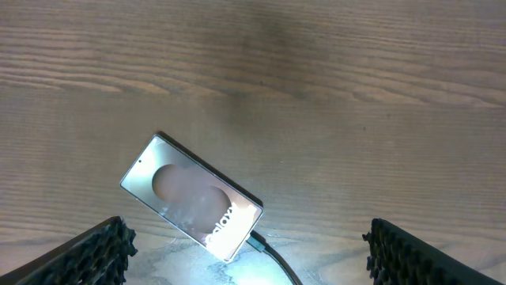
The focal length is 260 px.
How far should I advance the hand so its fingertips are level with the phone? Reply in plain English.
177 millimeters in the pointing direction.
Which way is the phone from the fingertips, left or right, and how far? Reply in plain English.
Estimate: 71 millimeters left.
